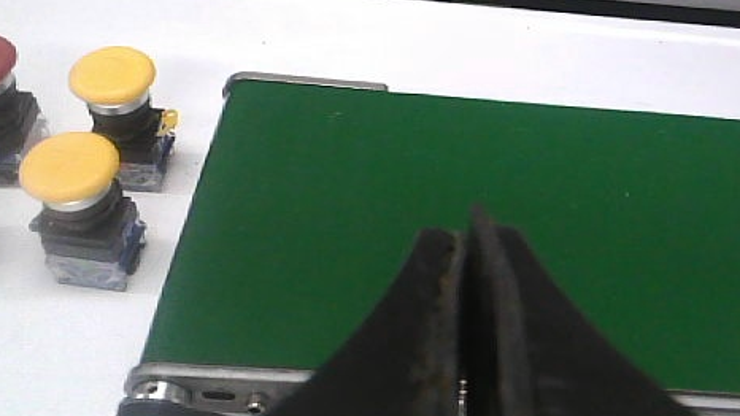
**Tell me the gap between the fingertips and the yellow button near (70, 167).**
about 27.1 cm

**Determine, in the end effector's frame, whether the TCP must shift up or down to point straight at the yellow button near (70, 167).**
down

